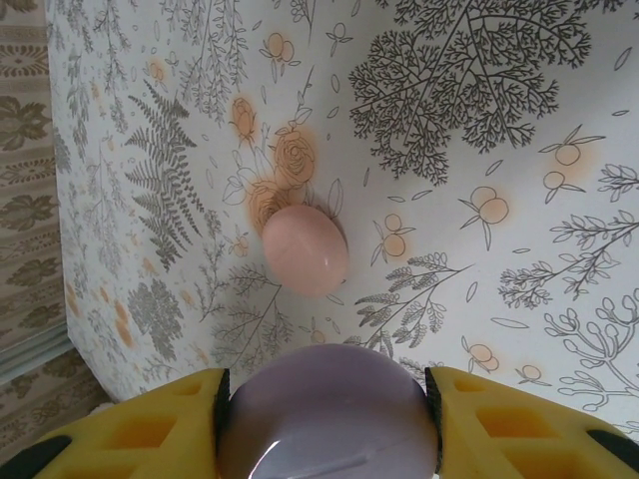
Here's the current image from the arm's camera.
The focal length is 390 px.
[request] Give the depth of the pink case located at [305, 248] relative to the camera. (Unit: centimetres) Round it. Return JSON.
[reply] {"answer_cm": 19}
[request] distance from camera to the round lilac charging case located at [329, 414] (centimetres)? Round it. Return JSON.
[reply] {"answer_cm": 7}
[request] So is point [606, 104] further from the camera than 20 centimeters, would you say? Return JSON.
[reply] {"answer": false}
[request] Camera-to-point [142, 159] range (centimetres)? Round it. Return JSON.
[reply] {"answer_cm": 30}
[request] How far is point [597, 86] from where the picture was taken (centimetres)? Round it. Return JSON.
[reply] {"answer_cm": 11}
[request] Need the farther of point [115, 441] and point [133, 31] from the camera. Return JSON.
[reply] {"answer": "point [133, 31]"}
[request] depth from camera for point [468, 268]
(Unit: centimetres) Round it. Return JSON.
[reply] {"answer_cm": 16}
